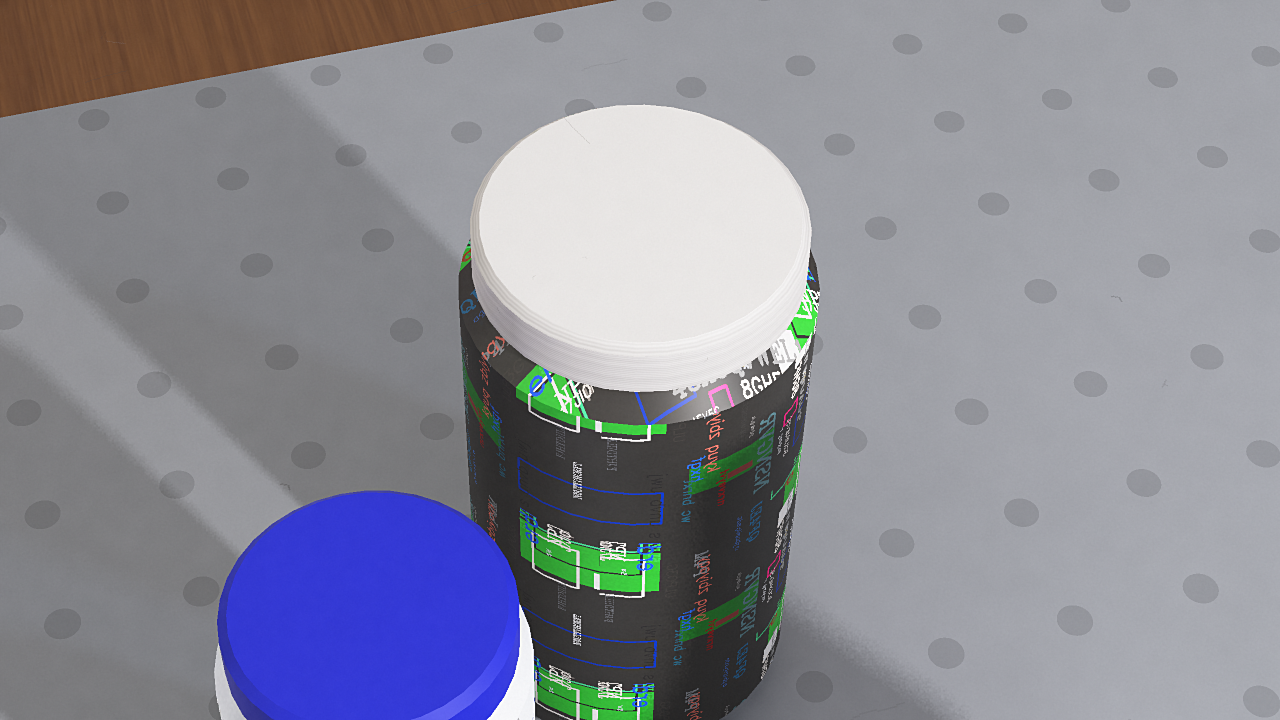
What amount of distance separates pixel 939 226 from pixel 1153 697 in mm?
164

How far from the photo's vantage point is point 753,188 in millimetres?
507

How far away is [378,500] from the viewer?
1.620 ft

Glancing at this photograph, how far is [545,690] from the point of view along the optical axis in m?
0.580

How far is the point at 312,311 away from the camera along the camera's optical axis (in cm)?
68.2

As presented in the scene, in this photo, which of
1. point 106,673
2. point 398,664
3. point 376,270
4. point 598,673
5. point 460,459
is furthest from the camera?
point 376,270

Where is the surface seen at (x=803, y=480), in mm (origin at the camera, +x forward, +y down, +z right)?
(648, 32, 44)

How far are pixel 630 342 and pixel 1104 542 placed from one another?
0.206m

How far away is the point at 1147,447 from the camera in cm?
65.7

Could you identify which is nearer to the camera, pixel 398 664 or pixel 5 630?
pixel 398 664

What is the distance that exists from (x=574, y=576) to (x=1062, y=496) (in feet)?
0.549

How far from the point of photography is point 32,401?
2.164 feet

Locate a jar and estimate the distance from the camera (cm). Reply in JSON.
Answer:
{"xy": [640, 403], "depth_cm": 49.1}

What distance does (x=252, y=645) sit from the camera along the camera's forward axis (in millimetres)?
471

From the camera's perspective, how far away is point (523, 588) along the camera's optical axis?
553mm

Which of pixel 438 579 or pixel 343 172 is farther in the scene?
pixel 343 172

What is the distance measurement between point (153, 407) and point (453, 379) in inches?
3.21

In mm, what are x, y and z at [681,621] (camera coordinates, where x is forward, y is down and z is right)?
(550, 59, 9)
